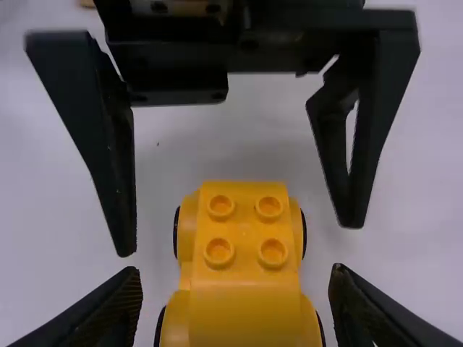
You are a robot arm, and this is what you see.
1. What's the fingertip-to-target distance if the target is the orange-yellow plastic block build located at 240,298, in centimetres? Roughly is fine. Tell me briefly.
The orange-yellow plastic block build located at 240,298 sits 2 centimetres from the gripper's fingertips.
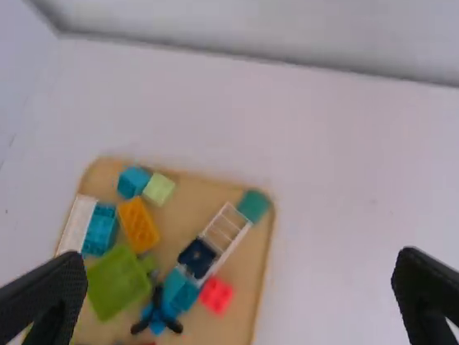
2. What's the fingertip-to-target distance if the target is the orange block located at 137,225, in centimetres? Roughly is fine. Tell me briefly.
The orange block located at 137,225 sits 33 centimetres from the gripper's fingertips.
